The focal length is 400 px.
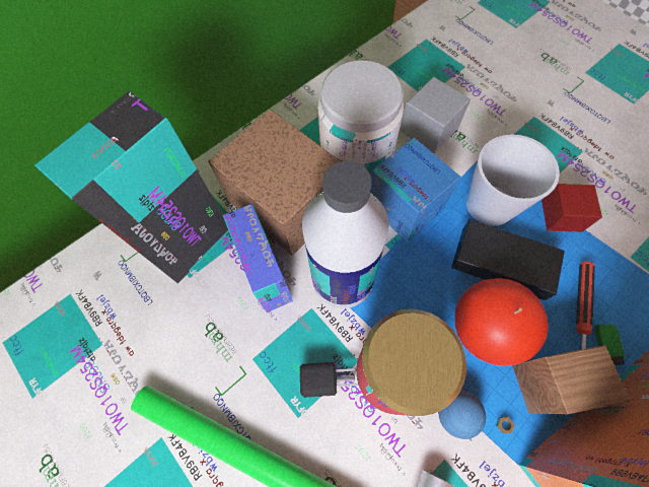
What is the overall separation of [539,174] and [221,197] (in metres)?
0.343

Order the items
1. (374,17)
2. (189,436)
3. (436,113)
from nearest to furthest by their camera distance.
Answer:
(189,436) → (436,113) → (374,17)

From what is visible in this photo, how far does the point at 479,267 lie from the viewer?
0.396m

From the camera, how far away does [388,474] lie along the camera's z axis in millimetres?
351

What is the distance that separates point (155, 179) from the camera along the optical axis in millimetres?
305

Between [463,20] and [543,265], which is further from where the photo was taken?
[463,20]

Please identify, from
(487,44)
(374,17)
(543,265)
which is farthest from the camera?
(374,17)

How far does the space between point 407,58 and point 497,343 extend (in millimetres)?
395

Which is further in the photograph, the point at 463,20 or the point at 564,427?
the point at 463,20

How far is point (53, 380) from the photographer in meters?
0.391

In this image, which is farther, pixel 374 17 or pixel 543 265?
pixel 374 17

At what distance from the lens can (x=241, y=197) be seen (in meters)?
0.399

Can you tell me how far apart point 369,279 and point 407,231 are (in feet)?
0.313

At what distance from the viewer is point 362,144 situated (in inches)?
14.13

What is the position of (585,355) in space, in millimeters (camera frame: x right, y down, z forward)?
(209, 90, 320)

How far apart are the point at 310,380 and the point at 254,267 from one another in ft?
0.374

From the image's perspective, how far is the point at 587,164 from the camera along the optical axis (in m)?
0.467

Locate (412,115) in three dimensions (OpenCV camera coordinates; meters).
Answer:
(0.100, -0.146, 0.455)

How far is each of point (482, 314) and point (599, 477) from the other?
0.130 metres

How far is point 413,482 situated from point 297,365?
0.143 metres

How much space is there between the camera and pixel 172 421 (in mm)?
350

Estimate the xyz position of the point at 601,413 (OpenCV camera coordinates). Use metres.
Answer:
(0.229, 0.141, 0.330)

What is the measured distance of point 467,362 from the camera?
1.265ft
